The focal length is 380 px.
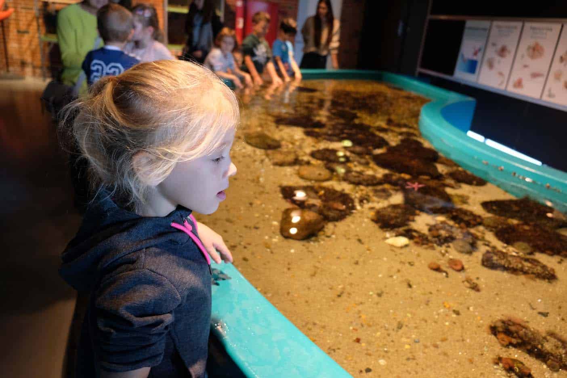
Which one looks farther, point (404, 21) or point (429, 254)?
point (404, 21)

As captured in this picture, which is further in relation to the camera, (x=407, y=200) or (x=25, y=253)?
(x=407, y=200)

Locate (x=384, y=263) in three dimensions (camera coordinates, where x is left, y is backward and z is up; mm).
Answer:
(-538, -2004, -400)

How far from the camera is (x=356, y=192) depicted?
2.75 meters

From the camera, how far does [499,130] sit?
21.1 ft

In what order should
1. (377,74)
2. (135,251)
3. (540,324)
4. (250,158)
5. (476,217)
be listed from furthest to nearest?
(377,74) → (250,158) → (476,217) → (540,324) → (135,251)

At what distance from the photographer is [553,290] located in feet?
6.27

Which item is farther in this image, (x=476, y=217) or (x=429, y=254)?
(x=476, y=217)

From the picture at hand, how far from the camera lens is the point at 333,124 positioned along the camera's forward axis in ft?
13.7

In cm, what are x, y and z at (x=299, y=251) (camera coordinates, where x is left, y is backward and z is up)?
(-9, -204, -34)

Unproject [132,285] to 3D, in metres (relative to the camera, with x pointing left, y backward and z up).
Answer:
(0.30, -0.75, -0.19)

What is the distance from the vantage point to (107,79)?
35.5 inches

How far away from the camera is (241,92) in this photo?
5062 millimetres

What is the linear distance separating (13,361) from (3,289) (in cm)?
51

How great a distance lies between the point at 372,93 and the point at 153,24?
3728 mm

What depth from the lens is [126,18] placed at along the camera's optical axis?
2.38 m

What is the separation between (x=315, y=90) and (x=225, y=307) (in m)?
4.90

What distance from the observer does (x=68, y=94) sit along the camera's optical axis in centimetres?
240

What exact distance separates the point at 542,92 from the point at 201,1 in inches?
201

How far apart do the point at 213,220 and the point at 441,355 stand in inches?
54.8

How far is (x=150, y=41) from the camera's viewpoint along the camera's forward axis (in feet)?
11.2

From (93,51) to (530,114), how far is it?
19.8ft

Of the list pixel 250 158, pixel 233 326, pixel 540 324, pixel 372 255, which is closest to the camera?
pixel 233 326
